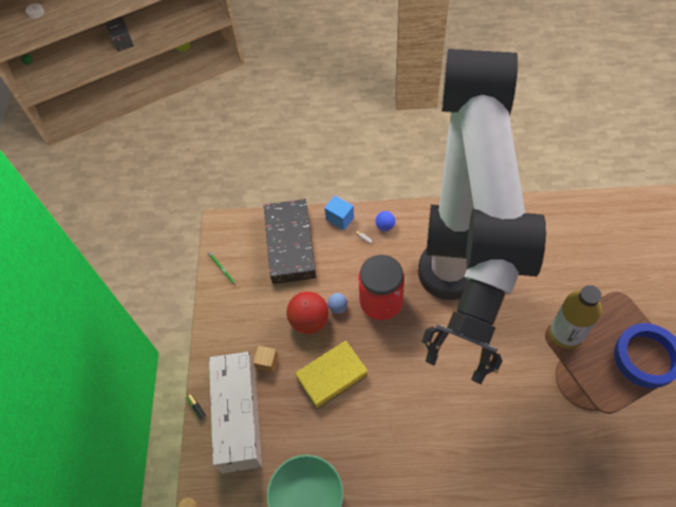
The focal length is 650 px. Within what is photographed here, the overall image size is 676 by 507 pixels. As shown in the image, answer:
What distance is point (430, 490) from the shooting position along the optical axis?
1.122 meters

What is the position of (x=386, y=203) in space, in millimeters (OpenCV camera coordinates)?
(105, -110, 1426)

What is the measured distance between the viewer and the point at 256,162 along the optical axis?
256.6cm

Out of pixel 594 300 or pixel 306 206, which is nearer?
pixel 594 300

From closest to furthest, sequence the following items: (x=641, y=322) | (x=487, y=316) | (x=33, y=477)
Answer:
(x=487, y=316) → (x=641, y=322) → (x=33, y=477)

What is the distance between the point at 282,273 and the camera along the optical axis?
4.299ft

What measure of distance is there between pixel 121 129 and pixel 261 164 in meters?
0.626

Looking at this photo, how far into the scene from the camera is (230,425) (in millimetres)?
1128

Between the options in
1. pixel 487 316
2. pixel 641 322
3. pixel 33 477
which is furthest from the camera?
pixel 33 477

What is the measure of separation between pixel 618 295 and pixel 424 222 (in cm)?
42.8

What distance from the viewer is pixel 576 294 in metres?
0.997

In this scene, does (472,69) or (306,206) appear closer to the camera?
(472,69)

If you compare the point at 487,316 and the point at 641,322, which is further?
the point at 641,322

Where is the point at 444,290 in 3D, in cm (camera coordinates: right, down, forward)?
(20.7, 7.3, 127.4)

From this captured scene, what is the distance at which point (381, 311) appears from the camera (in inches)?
49.03

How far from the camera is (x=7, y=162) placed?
129.0 centimetres

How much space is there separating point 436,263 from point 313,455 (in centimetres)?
42.4

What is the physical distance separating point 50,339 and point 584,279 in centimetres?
113.9

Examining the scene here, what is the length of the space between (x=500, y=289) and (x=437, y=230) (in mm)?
226

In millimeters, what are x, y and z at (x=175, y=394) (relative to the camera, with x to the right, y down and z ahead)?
(-524, 456, 2106)

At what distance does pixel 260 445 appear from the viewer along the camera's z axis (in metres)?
1.172

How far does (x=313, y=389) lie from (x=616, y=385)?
51.6 cm

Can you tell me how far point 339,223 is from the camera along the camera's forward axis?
1.382 meters
